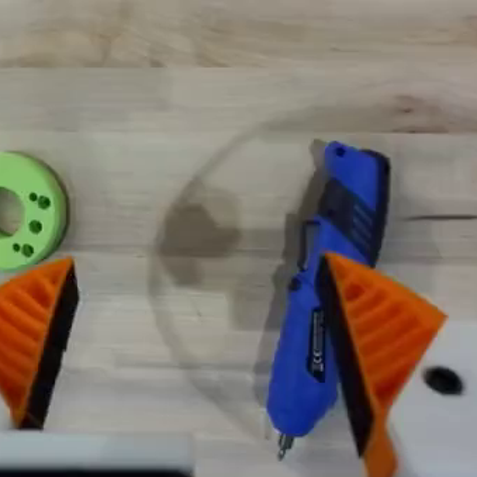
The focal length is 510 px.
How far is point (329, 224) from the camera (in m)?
0.337
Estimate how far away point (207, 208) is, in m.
0.380
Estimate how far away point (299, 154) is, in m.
0.368
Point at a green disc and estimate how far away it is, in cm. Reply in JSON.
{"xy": [7, 170], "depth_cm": 37.3}
